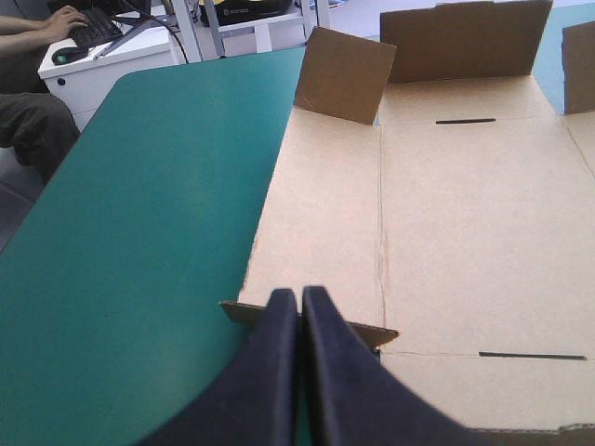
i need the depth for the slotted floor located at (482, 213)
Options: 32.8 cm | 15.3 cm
32.8 cm
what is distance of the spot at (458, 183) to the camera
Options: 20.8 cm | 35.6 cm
35.6 cm
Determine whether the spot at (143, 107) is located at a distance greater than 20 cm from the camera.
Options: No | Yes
Yes
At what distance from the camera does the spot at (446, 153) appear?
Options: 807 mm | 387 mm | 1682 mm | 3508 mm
387 mm
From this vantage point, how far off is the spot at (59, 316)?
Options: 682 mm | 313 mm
313 mm
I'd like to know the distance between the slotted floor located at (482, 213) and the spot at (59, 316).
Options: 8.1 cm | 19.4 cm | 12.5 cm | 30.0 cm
30.0 cm
